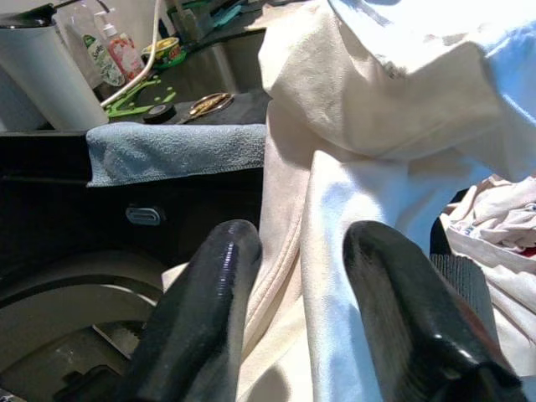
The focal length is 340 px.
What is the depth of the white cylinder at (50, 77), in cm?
61.3
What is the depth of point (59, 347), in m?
0.471
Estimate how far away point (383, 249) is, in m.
0.080
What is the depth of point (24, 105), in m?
0.667
